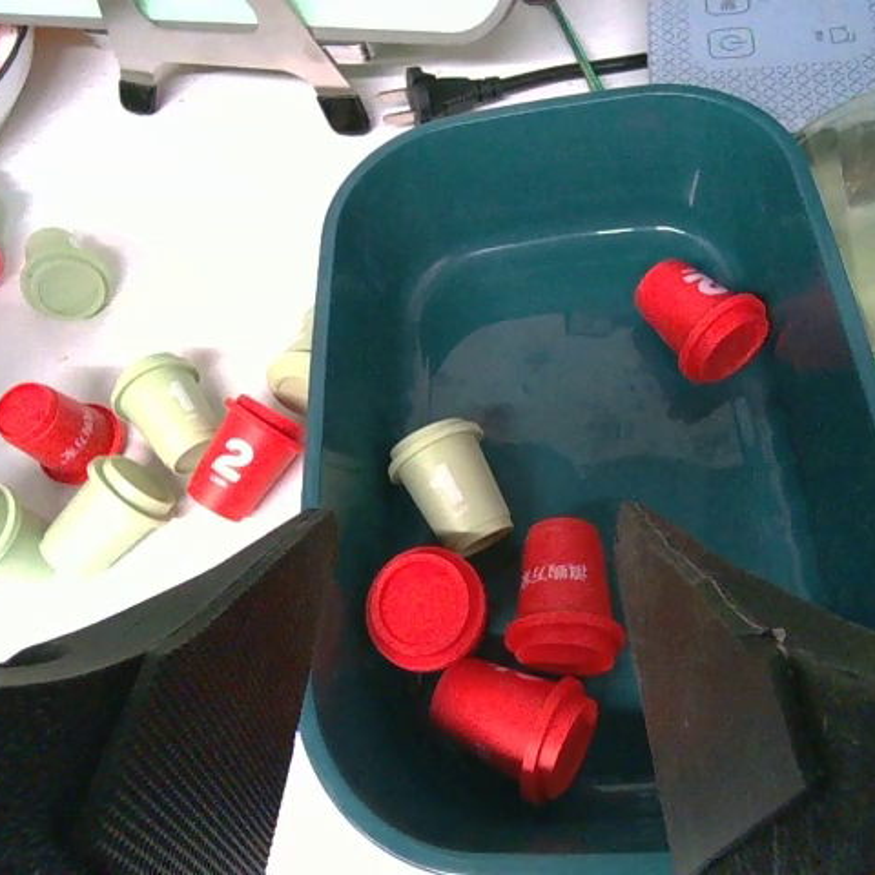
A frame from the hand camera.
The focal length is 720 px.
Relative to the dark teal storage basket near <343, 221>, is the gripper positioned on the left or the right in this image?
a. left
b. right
b
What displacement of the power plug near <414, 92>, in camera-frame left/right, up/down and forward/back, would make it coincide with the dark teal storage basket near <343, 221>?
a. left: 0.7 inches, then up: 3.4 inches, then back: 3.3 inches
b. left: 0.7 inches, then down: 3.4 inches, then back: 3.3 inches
b
